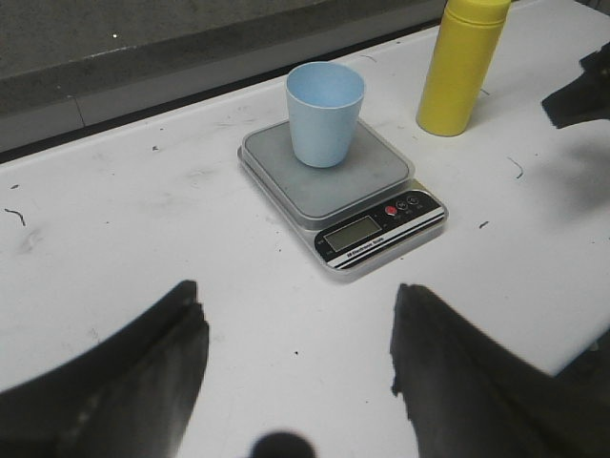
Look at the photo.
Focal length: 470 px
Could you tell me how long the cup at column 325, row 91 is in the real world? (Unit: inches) 4.0 in
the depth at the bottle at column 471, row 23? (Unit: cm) 47.8 cm
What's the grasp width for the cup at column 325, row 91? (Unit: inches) 2.5 in
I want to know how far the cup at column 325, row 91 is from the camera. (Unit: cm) 46.4 cm
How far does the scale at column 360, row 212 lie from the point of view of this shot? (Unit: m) 0.458 m
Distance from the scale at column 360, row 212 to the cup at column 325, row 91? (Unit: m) 0.124 m
